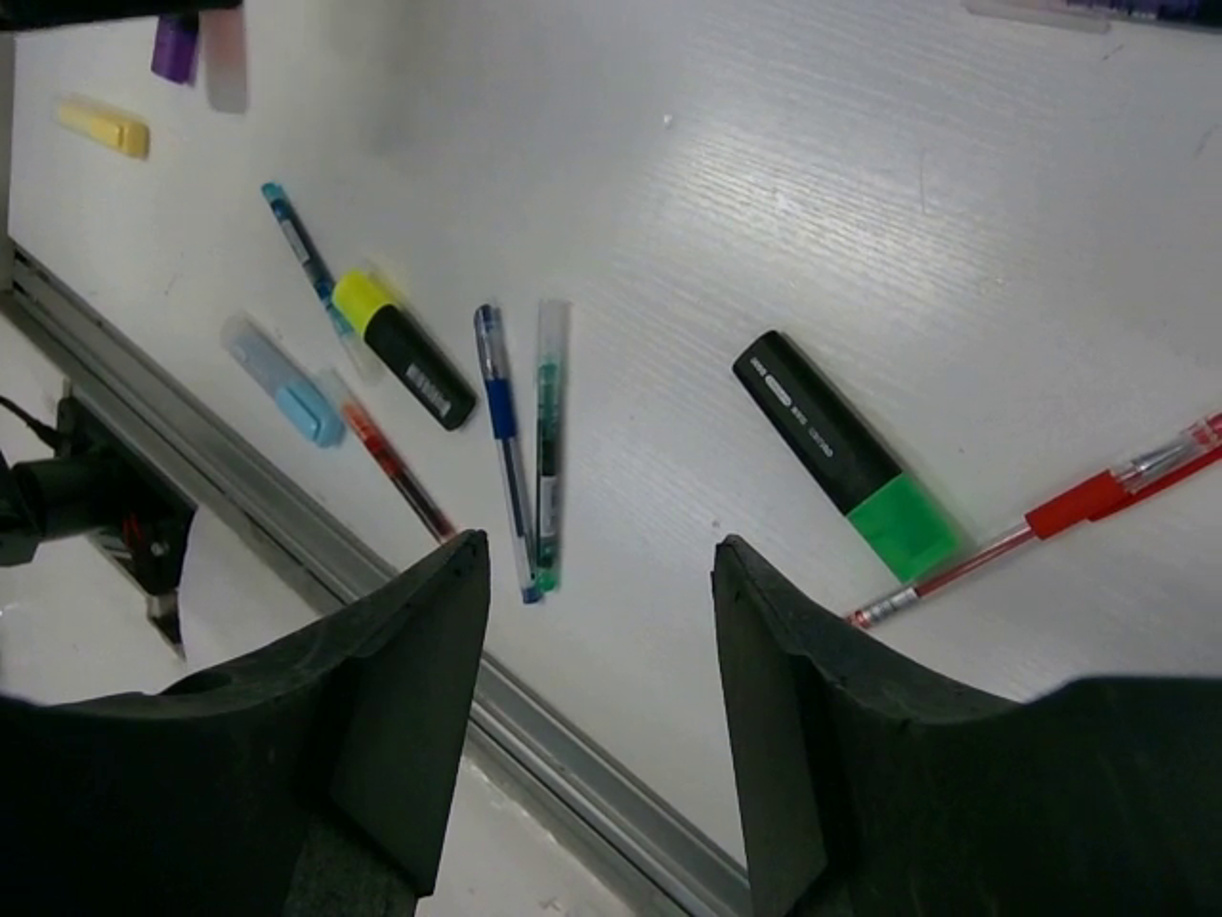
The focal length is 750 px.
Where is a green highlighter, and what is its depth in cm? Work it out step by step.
Location: (888, 507)
Opposite edges: (752, 346), (938, 567)
Apparent size = √((938 − 752)² + (567 − 346)²) = 289 px
Real size ≈ 10.5 cm
Depth = focal length × real size ÷ apparent size = 750 × 10.5 ÷ 289 = 27.2 cm
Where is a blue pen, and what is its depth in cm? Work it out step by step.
Location: (489, 335)
Opposite edges: (484, 306), (534, 602)
Apparent size = √((534 − 484)² + (602 − 306)²) = 300 px
Real size ≈ 14.8 cm
Depth = focal length × real size ÷ apparent size = 750 × 14.8 ÷ 300 = 37.0 cm
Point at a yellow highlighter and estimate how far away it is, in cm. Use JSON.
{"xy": [100, 123], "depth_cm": 52.6}
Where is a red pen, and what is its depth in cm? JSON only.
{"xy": [1117, 488], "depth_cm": 23.5}
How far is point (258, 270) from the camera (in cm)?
46.7
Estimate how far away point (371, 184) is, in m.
0.403
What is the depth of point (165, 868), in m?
0.053
